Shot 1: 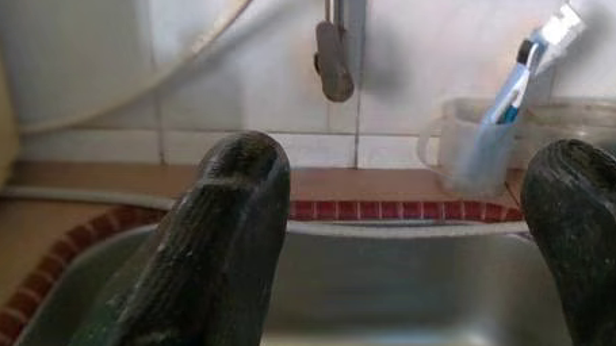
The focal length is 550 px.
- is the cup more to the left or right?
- right
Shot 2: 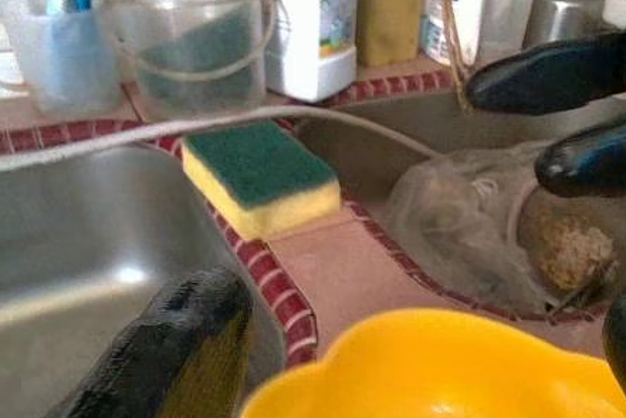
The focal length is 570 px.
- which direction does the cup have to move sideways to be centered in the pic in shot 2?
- right
